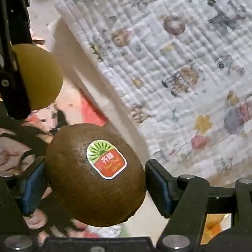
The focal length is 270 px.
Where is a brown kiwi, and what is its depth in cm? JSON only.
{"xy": [95, 176], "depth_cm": 12.0}
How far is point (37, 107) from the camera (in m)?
0.209
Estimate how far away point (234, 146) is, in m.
0.383
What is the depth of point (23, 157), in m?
0.278
